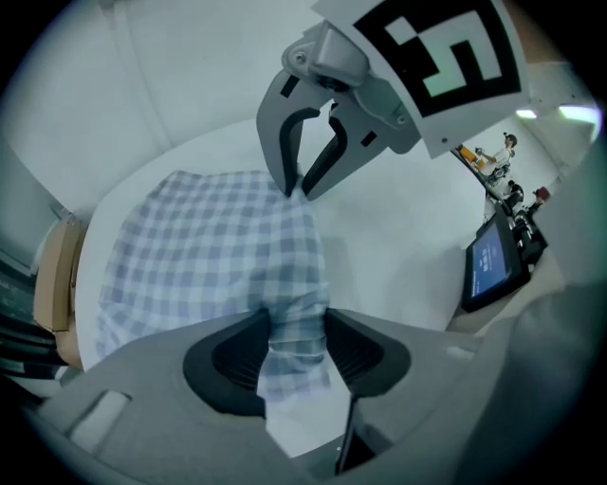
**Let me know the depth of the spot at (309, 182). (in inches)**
5.5 in

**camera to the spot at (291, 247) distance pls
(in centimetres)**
11.4 cm

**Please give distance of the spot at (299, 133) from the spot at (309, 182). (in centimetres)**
5.2 cm

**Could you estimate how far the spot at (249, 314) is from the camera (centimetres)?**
8.5 cm

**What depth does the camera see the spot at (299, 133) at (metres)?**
0.124 m

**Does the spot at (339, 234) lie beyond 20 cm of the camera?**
no

